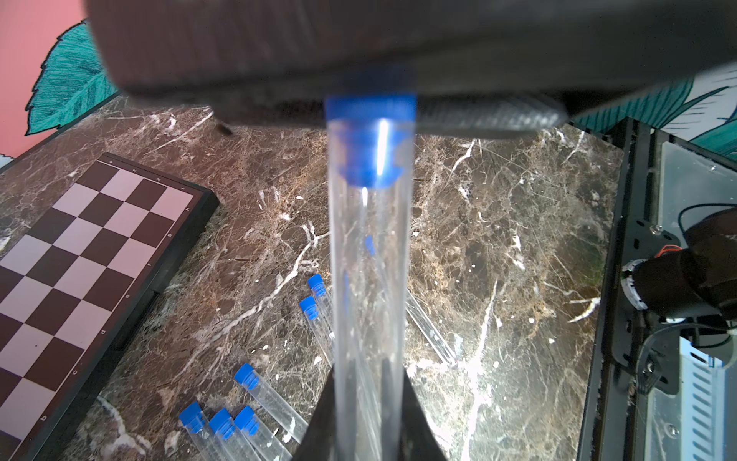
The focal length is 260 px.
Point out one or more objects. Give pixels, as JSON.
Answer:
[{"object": "clear test tube", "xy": [369, 279]}, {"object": "blue stopper", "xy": [371, 120]}]

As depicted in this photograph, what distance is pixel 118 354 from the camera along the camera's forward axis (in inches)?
9.66

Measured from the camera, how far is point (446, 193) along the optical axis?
361 mm

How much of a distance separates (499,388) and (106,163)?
50.1 cm

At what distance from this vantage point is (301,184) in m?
0.349

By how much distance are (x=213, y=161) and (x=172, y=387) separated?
0.250 meters

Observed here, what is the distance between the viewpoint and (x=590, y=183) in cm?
38.7

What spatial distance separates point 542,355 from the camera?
28.2 cm

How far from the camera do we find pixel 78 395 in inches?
8.58

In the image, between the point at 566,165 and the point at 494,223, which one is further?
the point at 566,165

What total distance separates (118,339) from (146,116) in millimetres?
297

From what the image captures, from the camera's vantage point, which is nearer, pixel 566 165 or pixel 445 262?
pixel 445 262

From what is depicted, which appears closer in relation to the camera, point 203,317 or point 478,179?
point 203,317

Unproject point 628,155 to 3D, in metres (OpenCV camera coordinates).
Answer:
(0.432, -0.102, 0.418)

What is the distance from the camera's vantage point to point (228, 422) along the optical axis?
0.754 feet

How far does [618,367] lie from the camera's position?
280 mm

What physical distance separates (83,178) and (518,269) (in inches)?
20.66

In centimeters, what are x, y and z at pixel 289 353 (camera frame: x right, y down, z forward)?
(-7.5, 12.4, 26.4)
